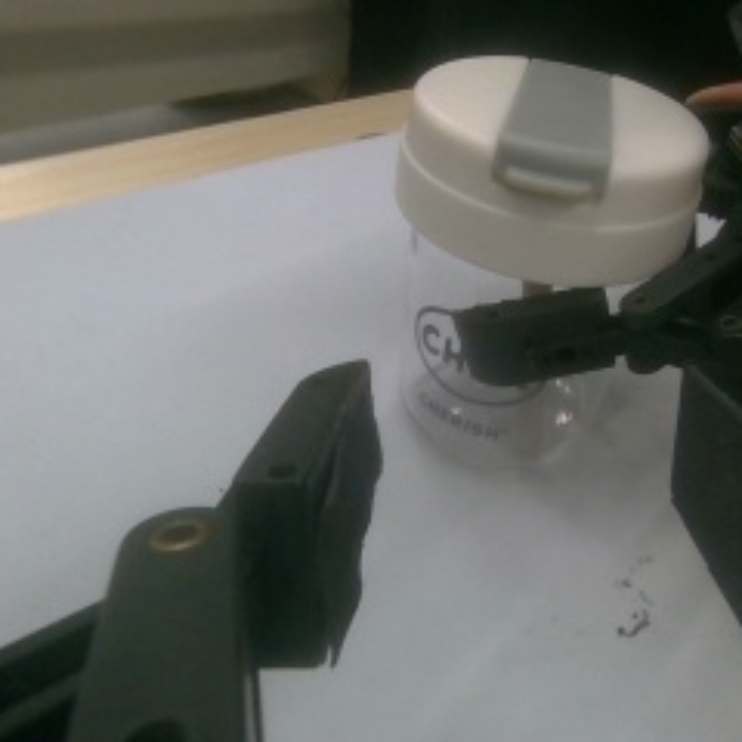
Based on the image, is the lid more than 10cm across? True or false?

False.

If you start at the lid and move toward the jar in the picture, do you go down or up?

Down.

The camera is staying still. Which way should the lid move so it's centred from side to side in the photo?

Left.

